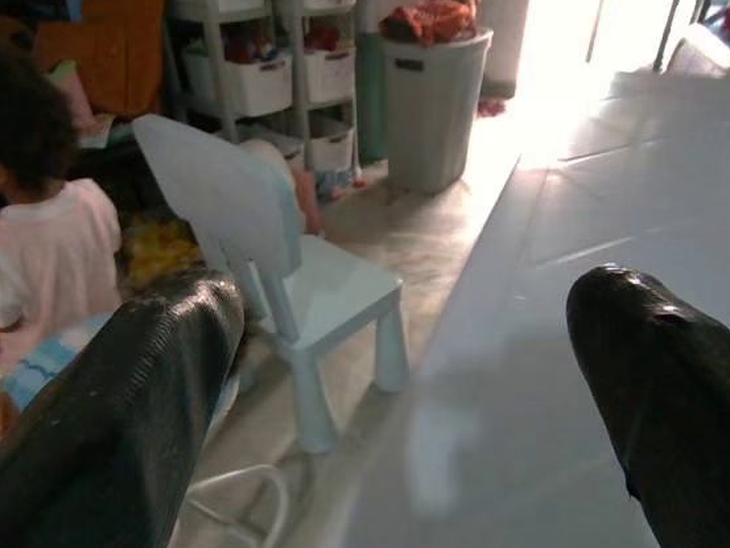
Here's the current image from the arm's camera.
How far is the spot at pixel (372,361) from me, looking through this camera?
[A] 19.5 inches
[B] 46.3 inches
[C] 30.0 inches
[B]

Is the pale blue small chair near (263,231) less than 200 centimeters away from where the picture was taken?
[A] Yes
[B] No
[A]

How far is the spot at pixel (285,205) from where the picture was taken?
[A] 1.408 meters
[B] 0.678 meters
[B]

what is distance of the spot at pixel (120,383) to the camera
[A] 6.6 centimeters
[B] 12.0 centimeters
[A]

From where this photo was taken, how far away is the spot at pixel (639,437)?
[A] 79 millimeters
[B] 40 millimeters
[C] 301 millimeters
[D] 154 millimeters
[A]

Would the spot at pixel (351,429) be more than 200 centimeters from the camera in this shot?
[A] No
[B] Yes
[A]

